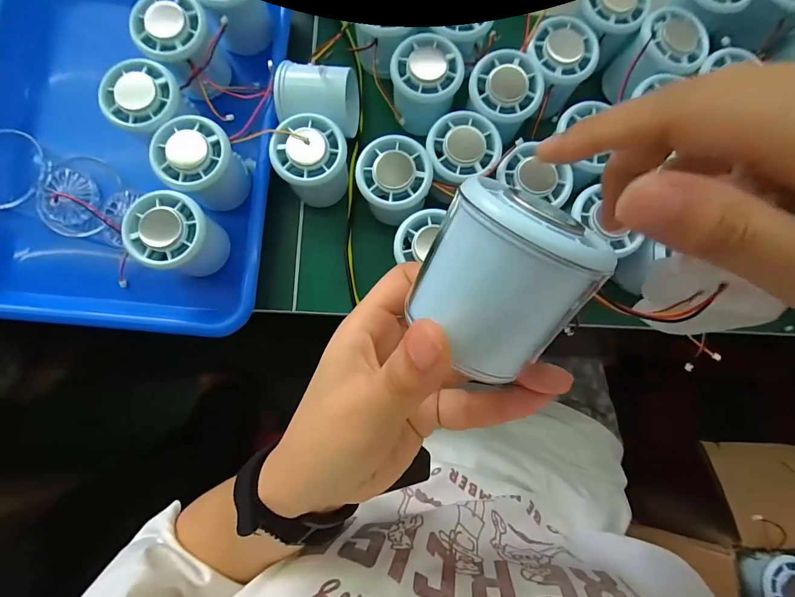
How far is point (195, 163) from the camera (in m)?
0.262
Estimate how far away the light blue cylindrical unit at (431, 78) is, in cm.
30.2
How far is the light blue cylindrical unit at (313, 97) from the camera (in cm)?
30.0
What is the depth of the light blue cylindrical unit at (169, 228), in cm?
28.6
